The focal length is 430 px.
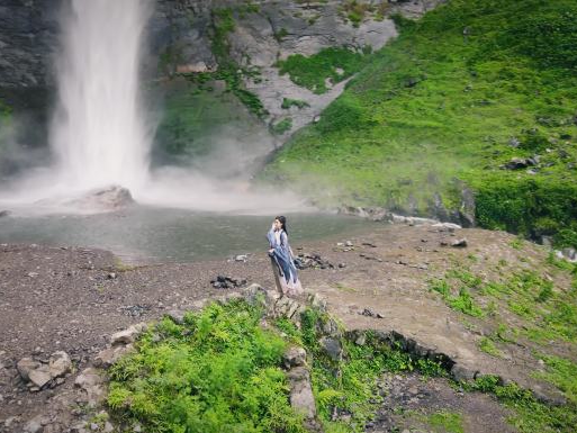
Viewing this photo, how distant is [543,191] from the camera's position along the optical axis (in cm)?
2862

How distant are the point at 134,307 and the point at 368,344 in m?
6.99

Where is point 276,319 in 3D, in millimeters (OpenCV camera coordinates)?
(-316, 2662, 11080)

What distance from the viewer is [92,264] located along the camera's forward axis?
1744 cm

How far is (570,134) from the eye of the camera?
115 feet

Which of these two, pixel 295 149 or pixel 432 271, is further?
pixel 295 149

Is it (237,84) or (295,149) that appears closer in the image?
(295,149)

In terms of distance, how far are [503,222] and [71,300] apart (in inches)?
1046

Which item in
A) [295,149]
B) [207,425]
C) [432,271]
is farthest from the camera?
[295,149]

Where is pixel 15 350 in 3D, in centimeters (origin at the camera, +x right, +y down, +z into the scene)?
(-589, 289, 931)

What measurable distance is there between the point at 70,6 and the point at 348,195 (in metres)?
44.8

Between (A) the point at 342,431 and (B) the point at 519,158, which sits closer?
(A) the point at 342,431

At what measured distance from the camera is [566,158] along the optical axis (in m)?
32.0

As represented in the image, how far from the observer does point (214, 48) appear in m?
60.0

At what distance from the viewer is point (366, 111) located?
4840 centimetres

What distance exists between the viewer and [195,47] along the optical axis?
5962 centimetres

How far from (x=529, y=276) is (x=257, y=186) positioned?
26841 millimetres

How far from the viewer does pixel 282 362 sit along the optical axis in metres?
9.59

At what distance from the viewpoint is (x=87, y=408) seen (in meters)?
7.45

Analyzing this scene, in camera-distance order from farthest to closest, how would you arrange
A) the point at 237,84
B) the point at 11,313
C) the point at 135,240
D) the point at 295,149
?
the point at 237,84, the point at 295,149, the point at 135,240, the point at 11,313

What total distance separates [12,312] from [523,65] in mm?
51875

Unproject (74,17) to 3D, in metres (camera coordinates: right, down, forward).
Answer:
(-26.34, -24.54, 53.20)

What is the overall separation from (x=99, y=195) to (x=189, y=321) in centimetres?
2597
